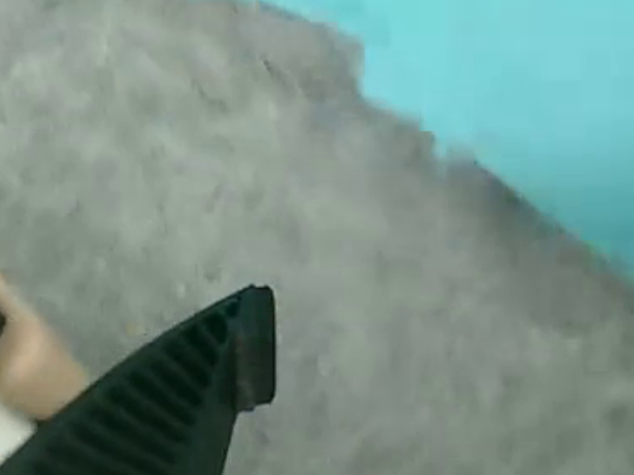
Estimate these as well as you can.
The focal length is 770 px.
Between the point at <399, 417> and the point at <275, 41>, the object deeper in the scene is the point at <399, 417>.
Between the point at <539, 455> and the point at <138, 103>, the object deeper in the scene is the point at <539, 455>.
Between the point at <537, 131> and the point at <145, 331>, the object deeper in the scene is the point at <145, 331>.
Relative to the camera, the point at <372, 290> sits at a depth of 0.191 metres.
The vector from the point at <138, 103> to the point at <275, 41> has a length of 0.035 metres.
